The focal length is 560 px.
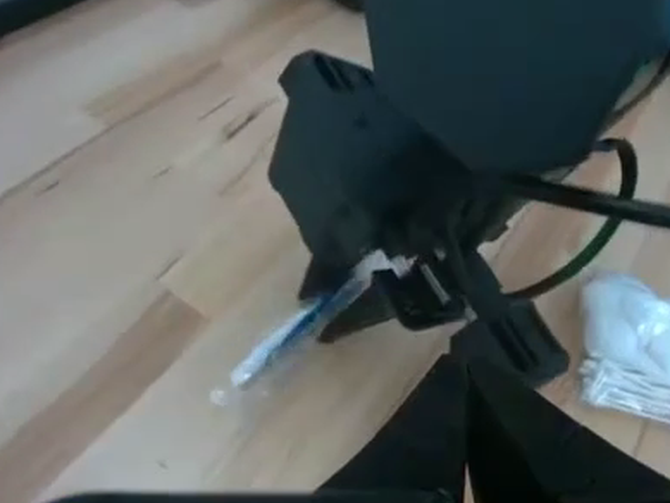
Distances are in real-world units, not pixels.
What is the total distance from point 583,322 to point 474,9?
24.5cm

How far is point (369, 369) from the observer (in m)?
0.293

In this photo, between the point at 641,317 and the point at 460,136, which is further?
the point at 641,317

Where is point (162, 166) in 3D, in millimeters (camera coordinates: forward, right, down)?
(350, -99, -50)

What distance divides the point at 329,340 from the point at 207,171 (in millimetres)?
131

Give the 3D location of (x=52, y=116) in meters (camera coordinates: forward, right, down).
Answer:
(0.361, -0.164, -0.079)

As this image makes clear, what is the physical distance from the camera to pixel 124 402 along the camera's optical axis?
27.1 cm

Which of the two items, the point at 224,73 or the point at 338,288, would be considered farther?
the point at 224,73

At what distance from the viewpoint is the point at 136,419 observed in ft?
0.877

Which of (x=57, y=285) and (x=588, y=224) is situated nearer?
(x=57, y=285)

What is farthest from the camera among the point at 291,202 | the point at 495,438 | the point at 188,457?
the point at 188,457

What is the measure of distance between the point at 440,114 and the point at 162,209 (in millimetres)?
228

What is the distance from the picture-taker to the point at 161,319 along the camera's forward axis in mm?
296

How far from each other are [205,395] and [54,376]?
0.068m

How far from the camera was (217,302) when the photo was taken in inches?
12.00

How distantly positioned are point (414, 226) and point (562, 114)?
86 mm

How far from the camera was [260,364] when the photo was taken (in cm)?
28.8

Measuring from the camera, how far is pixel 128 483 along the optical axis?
0.252 meters

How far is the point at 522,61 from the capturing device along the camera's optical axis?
126mm

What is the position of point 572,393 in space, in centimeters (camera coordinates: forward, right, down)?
(29.8, 13.5, 8.1)

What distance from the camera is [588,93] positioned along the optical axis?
0.120 meters

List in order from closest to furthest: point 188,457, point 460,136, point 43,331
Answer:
point 460,136 < point 188,457 < point 43,331

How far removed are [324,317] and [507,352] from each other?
10.9 cm
